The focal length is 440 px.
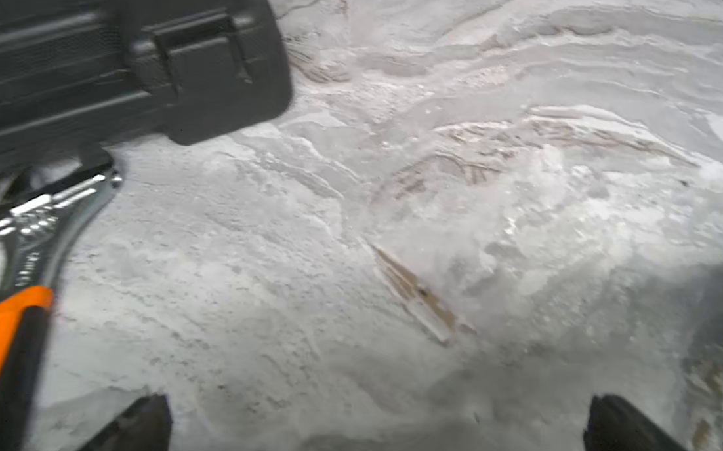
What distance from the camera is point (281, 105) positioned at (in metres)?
0.228

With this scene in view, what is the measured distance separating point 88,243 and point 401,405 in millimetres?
155

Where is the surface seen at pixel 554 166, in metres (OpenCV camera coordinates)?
(0.094, -0.028, 0.209)

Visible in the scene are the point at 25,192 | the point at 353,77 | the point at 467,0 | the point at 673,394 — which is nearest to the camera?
the point at 673,394

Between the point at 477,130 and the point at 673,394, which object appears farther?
the point at 477,130

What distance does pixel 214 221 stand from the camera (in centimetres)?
20.9

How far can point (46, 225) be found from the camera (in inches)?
8.23

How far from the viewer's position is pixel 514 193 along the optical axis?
202 mm

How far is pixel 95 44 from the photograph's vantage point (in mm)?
212

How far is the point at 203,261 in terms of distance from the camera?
0.646 ft

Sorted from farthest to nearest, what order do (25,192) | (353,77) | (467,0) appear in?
(467,0)
(353,77)
(25,192)

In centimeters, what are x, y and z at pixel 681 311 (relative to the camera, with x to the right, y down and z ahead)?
(12.1, 3.0, 16.4)

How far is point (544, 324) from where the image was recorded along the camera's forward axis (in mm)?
166

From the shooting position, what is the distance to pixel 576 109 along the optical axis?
229 millimetres

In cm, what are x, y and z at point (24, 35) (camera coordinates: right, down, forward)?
(-15.6, -8.4, 20.5)

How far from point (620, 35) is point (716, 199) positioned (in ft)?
0.418

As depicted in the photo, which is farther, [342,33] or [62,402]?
[342,33]

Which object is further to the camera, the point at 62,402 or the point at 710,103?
the point at 710,103

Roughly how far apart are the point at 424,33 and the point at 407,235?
15.4 cm

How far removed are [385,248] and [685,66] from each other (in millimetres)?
209

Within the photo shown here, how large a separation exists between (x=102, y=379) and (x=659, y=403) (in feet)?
0.639

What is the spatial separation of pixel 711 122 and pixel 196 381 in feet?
0.871

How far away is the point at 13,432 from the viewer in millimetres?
161
